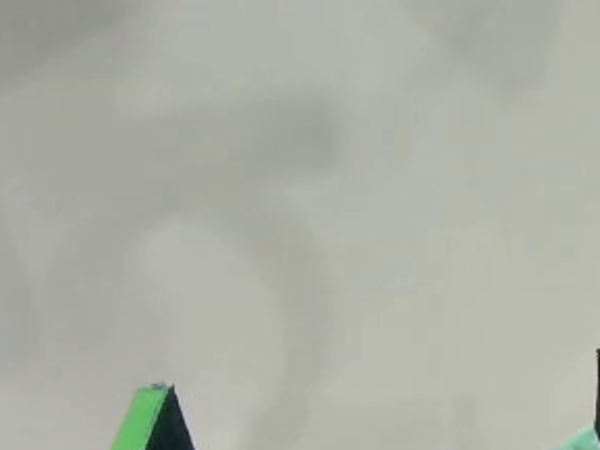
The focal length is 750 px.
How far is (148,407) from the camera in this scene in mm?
131

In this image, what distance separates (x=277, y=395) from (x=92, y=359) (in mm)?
80

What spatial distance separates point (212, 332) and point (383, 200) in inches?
3.32

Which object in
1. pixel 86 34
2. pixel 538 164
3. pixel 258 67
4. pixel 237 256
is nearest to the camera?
pixel 86 34

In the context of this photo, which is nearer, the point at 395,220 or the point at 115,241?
the point at 115,241

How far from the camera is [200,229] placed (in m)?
0.273

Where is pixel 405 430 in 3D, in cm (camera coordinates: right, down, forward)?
(4.8, 9.8, 34.4)

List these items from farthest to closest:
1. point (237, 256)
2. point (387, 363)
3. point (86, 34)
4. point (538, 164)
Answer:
point (387, 363), point (538, 164), point (237, 256), point (86, 34)

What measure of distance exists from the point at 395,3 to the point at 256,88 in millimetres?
58

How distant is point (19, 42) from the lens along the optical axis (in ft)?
0.745

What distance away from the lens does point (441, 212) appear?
0.980 ft

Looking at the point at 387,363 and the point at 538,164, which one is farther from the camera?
the point at 387,363

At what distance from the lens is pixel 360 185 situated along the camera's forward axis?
0.283m

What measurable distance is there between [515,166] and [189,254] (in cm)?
13.6

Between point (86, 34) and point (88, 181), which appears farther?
point (88, 181)

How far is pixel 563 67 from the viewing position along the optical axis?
286mm

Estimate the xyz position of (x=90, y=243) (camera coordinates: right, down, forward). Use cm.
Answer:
(-7.5, 0.7, 26.3)

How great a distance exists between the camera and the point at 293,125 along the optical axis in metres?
0.266

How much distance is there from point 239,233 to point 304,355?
0.064 meters

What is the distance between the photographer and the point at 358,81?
0.871 feet

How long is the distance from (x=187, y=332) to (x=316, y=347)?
0.179 ft

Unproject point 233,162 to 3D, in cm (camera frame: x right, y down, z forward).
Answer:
(-2.4, -2.2, 26.6)

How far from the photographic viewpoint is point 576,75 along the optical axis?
0.289 meters
